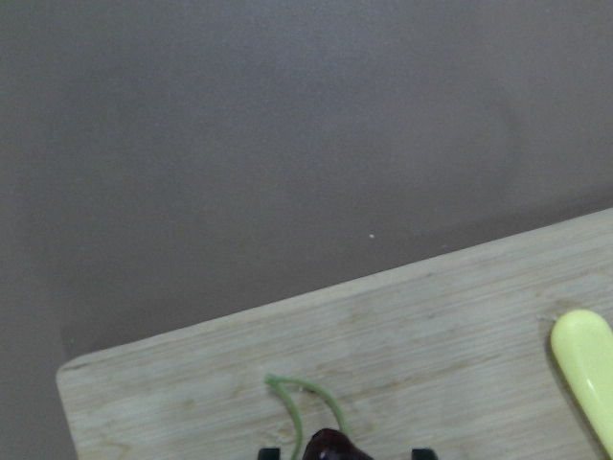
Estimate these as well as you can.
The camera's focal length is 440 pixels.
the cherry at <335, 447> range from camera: 14.2 centimetres.
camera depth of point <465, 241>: 18.1 centimetres.
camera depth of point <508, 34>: 18.4 centimetres.
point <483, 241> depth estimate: 18.1 centimetres.
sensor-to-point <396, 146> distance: 18.3 centimetres.
